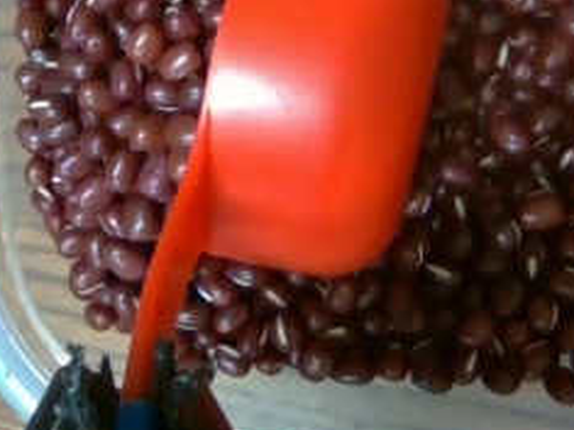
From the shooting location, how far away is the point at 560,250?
5.87 inches

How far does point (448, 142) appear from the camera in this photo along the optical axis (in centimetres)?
15.2

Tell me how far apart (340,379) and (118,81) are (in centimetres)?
6.7

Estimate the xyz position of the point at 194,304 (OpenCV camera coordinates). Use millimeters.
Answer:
(-18, 17, 152)

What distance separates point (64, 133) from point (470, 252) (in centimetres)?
7.6

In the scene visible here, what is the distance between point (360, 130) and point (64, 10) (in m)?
0.058

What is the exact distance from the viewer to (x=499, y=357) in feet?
0.491

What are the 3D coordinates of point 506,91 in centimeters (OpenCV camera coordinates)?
(4.0, -2.3, 15.2)

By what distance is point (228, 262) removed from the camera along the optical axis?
149 mm

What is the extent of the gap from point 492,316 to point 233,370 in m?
0.048

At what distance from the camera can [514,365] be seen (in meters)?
0.150

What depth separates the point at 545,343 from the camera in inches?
5.88

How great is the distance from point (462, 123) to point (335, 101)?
0.147 feet

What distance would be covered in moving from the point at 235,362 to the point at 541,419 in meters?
0.078

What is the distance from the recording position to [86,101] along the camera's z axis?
13.9 centimetres

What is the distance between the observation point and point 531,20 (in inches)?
5.88

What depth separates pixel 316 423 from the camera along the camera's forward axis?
0.205 metres

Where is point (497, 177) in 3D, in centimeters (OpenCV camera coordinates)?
(3.7, -0.7, 15.2)
